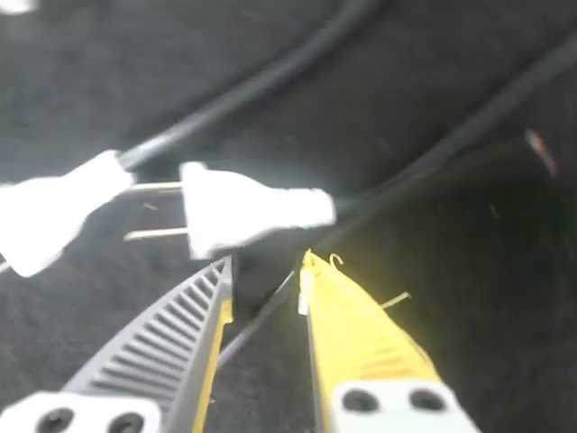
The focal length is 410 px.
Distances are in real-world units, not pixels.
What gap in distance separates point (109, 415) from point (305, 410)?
0.11 m

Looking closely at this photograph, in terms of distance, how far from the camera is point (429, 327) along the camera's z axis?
5.99 inches

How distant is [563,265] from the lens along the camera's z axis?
0.14 metres

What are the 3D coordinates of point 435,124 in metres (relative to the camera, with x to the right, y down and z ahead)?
(0.052, -0.028, 0.135)

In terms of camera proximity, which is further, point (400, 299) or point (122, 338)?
point (400, 299)

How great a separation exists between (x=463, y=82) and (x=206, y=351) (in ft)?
0.36

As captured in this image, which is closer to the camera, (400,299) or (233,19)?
(233,19)

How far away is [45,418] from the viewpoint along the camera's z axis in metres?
0.07

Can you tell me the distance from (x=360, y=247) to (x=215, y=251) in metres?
0.05

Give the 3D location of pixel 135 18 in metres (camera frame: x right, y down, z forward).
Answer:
(-0.043, -0.057, 0.124)

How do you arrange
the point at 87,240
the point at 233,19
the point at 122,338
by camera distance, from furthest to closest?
the point at 87,240
the point at 233,19
the point at 122,338

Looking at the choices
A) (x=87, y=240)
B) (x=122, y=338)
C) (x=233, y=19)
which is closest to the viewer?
(x=122, y=338)

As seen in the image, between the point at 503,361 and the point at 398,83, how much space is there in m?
0.11

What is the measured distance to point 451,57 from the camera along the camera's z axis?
0.13m

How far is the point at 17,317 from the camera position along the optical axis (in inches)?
6.04

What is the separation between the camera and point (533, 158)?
5.33 inches

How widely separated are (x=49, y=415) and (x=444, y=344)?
0.13 metres

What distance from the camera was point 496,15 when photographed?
12.2 cm

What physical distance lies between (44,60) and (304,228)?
0.10m

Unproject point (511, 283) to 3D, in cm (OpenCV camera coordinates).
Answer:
(8.3, 2.6, 14.7)

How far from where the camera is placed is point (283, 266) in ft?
0.47

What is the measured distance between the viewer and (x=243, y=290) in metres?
0.15

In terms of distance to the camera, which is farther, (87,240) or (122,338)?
(87,240)
